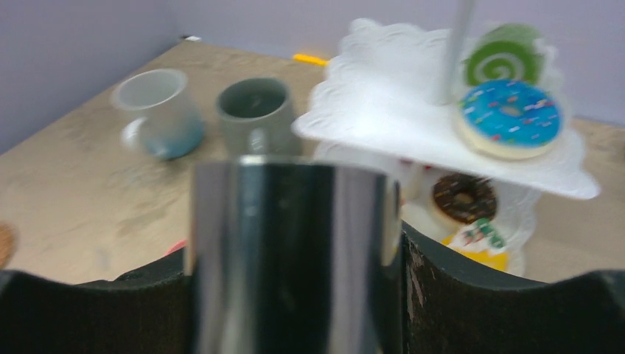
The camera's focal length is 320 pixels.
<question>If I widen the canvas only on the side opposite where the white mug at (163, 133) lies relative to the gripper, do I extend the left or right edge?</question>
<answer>right</answer>
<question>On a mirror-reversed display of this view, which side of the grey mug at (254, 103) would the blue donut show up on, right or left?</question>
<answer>left</answer>
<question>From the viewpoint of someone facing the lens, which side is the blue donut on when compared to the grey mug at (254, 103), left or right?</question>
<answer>left</answer>
